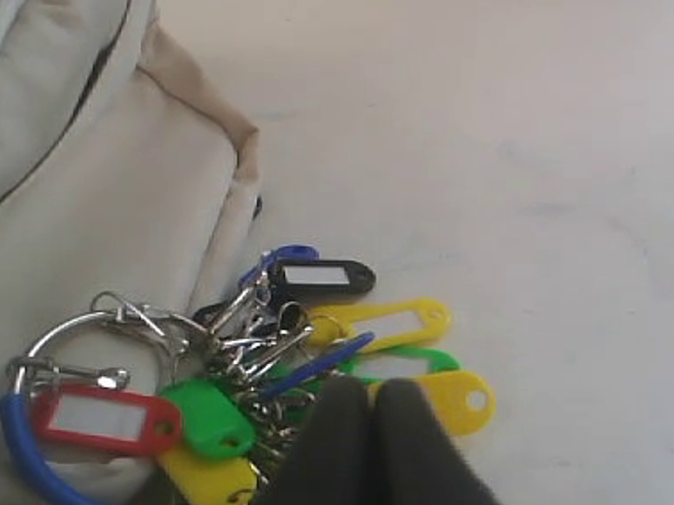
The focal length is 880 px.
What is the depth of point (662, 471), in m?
0.299
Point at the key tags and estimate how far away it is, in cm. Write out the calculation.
Location: (213, 422)
Opposite edges: (182, 431), (238, 407)
Size in the image = √((238 - 182)² + (431 - 407)²) = 61 px
True size ≈ 2.0 cm
Depth = focal length · true size / size in the image = 880 · 2.0 / 61 = 28.9 cm
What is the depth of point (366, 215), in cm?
42.3
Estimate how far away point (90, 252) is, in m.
0.341
